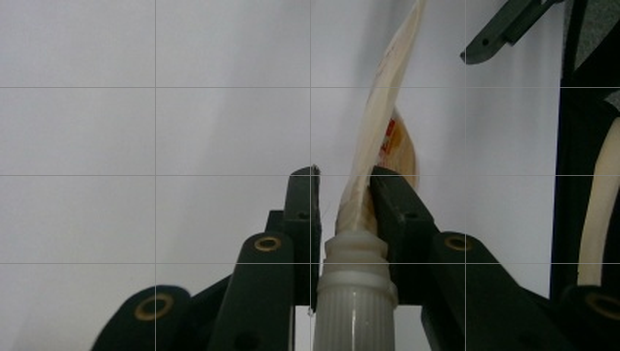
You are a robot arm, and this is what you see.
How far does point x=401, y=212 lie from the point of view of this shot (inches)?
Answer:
3 inches
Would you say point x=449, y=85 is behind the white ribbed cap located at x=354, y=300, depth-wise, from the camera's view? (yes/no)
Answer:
yes
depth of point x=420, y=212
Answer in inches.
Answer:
3 inches
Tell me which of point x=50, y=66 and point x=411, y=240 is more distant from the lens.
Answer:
point x=50, y=66
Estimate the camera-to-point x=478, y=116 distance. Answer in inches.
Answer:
9 inches
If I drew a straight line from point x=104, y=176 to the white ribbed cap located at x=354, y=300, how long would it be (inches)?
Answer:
9 inches
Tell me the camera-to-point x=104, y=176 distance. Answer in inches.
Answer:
9 inches
